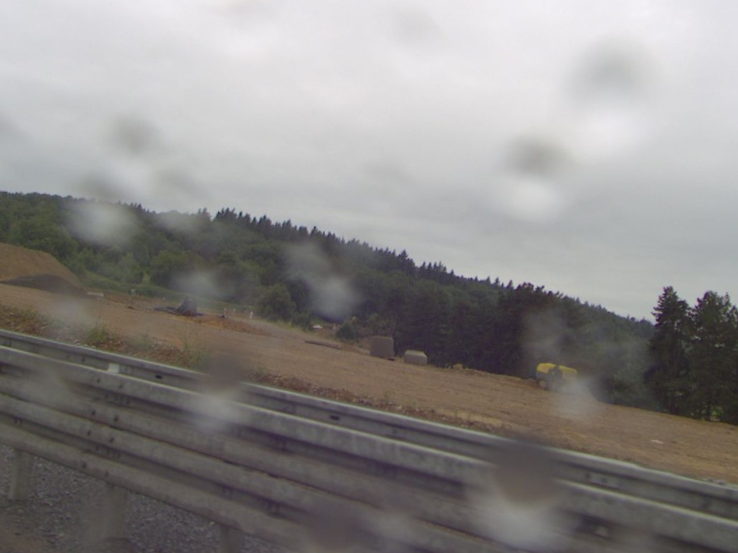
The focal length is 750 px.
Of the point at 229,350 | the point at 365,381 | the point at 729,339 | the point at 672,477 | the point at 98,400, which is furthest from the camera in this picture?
the point at 729,339

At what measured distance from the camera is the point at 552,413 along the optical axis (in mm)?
14909

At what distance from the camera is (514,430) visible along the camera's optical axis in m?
10.8

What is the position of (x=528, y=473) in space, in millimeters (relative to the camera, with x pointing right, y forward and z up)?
(2053, 9572, -2436)

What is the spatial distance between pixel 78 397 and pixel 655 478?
695cm

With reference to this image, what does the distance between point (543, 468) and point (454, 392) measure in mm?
6728

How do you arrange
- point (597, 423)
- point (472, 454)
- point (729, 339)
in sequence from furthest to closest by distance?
1. point (729, 339)
2. point (597, 423)
3. point (472, 454)

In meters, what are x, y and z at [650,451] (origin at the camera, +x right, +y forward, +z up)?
(4.38, 11.61, -2.62)

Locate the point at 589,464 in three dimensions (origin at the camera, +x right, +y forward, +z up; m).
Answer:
(2.77, 9.36, -2.28)

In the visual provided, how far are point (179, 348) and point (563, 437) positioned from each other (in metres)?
8.23

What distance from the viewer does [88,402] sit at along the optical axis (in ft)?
15.3

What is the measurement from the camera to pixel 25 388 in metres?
5.03

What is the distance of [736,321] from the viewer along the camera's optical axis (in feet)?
255

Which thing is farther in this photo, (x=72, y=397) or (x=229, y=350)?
(x=229, y=350)

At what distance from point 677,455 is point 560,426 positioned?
1983mm

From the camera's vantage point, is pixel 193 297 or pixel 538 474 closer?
pixel 538 474

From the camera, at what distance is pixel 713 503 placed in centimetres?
844

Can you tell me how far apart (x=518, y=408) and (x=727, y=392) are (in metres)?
63.8

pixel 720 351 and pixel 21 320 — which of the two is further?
pixel 720 351

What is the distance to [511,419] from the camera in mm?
12602

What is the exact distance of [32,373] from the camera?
16.8 feet

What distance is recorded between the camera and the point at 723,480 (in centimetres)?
959

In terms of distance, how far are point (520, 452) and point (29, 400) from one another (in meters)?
6.66
